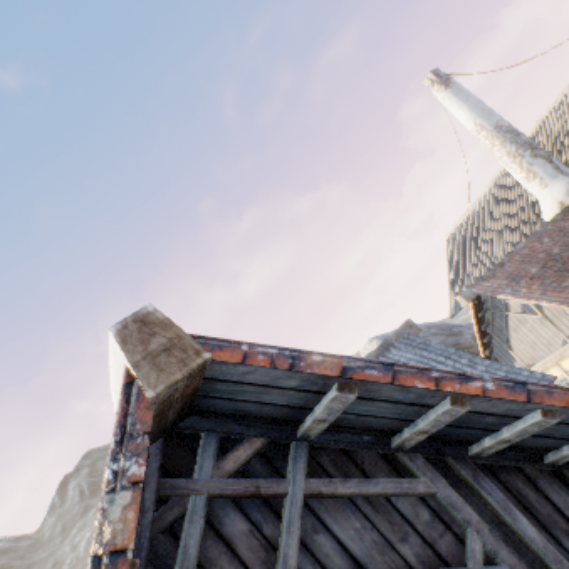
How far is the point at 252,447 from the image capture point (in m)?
2.55

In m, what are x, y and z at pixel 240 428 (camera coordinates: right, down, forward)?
(-0.22, 0.73, 2.57)

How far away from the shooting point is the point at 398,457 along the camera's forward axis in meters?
2.74

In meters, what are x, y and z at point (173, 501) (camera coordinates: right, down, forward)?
(-0.51, 1.00, 2.32)

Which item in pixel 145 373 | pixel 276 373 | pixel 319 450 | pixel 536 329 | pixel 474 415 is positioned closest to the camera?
pixel 145 373

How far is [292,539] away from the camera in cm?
233

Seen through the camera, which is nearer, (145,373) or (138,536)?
(145,373)

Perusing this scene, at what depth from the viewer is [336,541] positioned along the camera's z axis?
241 cm

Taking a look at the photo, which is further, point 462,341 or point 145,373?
point 462,341

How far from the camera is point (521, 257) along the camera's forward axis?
15533mm

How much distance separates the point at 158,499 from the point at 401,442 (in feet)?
4.05

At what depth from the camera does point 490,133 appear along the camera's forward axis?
61.8ft

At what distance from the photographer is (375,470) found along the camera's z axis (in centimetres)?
267

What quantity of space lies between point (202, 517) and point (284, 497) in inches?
16.4

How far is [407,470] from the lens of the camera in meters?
2.72

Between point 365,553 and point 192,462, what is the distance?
3.09 feet

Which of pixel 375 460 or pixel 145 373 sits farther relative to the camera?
pixel 375 460

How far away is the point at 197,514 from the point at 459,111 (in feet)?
63.4

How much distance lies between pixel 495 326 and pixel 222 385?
46.8ft

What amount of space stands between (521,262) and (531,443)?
1367cm

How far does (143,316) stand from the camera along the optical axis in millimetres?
2065

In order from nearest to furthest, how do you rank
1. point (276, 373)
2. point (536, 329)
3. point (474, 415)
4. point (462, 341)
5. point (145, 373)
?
point (145, 373) → point (276, 373) → point (474, 415) → point (536, 329) → point (462, 341)

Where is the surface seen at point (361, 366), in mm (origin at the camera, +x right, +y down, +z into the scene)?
(317, 357, 2210)
